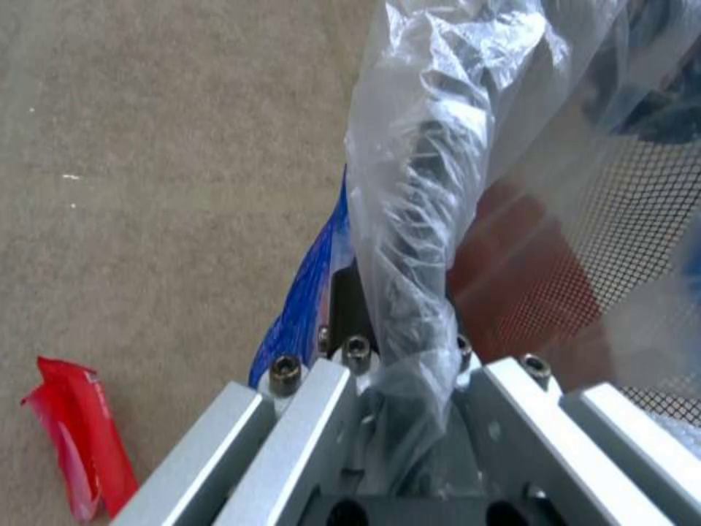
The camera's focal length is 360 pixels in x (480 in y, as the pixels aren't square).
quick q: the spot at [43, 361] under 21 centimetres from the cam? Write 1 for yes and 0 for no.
0
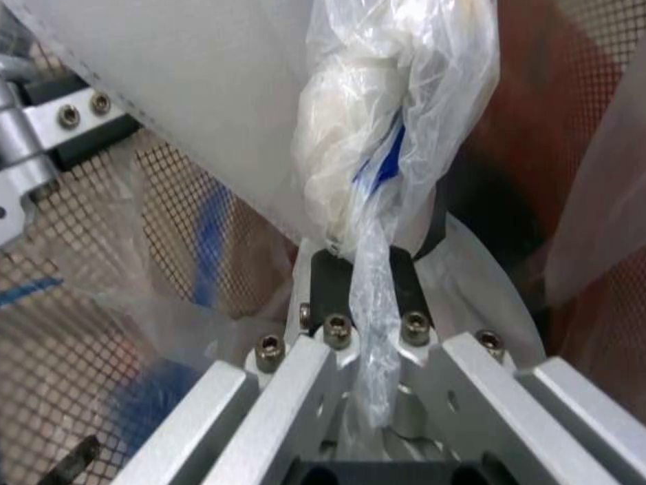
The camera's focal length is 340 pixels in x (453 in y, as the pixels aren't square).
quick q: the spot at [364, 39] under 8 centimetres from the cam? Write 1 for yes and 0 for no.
0
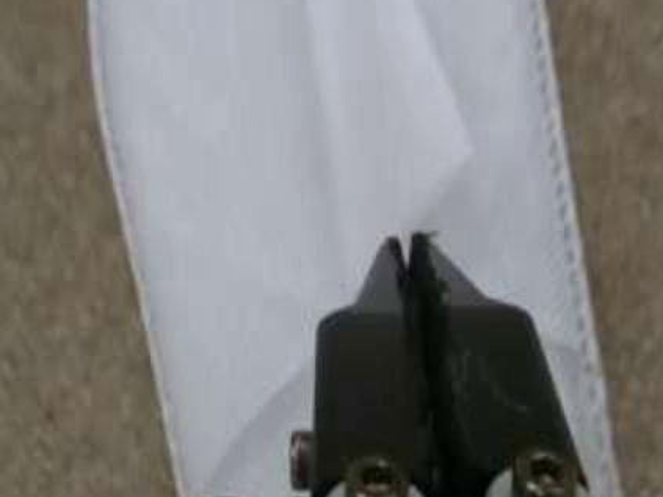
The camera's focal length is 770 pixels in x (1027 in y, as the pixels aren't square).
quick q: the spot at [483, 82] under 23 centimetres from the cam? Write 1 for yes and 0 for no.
1
